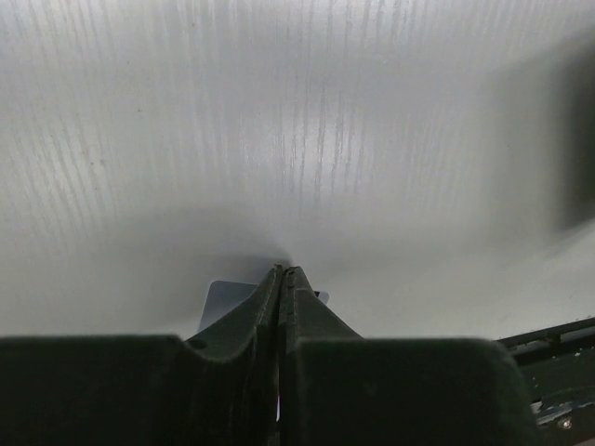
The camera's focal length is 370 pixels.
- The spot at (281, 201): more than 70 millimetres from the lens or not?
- yes
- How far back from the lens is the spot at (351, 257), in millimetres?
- Maybe 160 millimetres.
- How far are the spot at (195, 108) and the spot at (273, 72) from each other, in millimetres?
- It's about 28 millimetres.
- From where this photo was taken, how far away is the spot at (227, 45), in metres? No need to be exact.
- About 0.11 metres from the camera.
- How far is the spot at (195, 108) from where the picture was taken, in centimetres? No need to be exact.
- Maybe 12 centimetres.
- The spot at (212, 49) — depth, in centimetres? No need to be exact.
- The spot at (212, 49) sits about 11 centimetres away.
